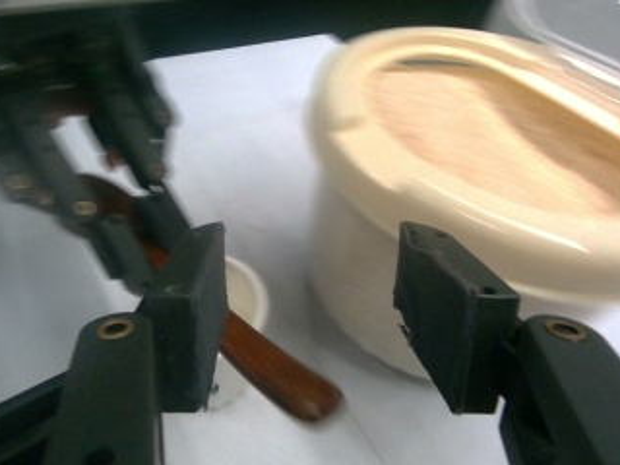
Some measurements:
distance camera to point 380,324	22.8 cm
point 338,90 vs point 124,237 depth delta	5.0 cm
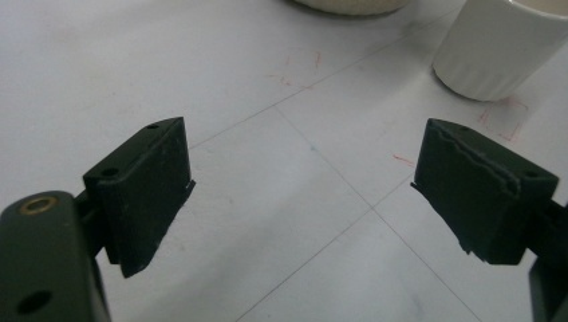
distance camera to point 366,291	13.9 cm
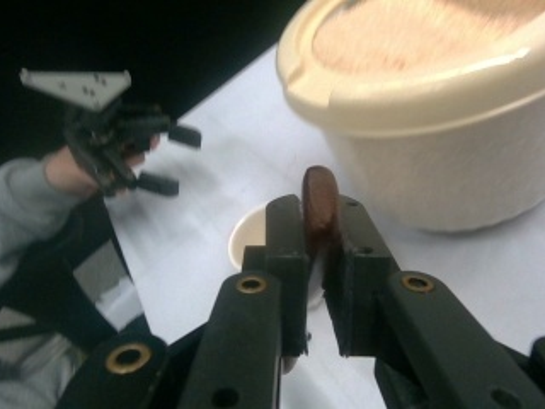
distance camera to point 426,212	24.6 cm
